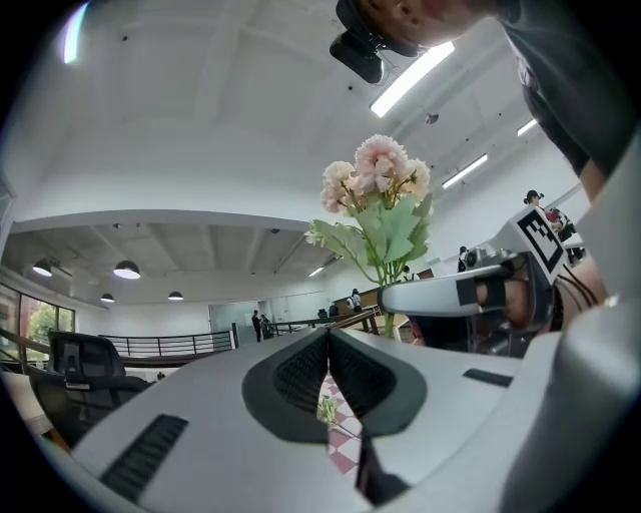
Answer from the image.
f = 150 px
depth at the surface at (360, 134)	2.30 m
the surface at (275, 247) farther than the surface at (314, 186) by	2.71 m
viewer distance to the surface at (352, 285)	7.19 m
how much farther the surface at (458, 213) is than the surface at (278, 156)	1.64 m
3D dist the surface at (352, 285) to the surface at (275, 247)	4.11 m
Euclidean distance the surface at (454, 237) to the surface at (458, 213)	0.78 m
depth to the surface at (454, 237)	3.96 m
